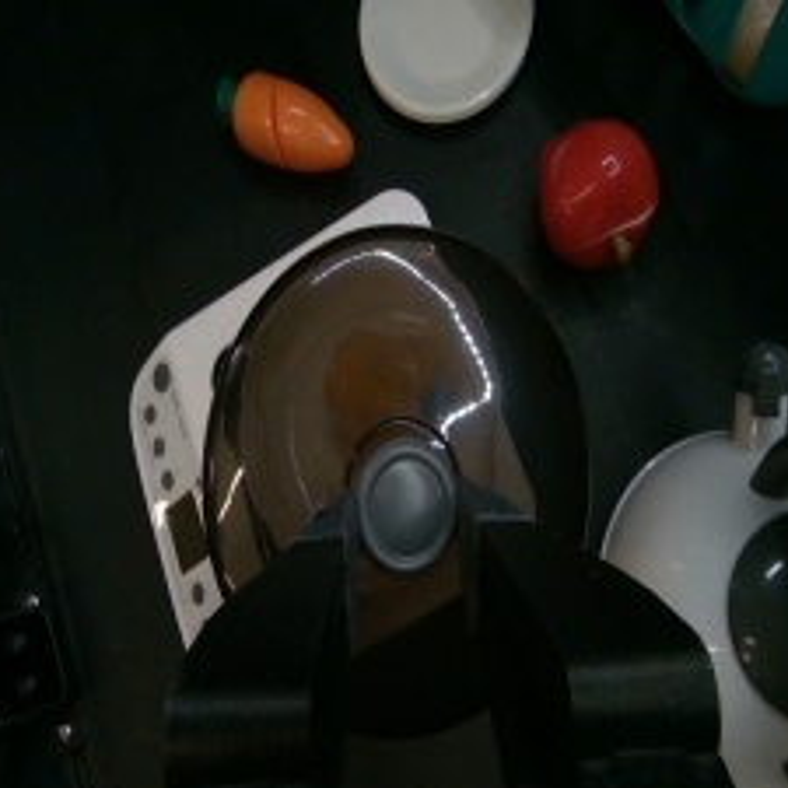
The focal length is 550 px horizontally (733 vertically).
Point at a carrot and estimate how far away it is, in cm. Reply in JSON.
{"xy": [288, 127], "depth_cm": 30.7}
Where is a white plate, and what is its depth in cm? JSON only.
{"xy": [460, 43], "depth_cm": 32.3}
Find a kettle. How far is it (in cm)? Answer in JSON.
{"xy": [754, 527], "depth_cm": 20.6}
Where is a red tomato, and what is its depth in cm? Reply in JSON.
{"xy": [597, 187], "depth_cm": 26.1}
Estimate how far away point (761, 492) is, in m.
0.210
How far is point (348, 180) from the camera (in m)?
0.327
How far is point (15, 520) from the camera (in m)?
0.320
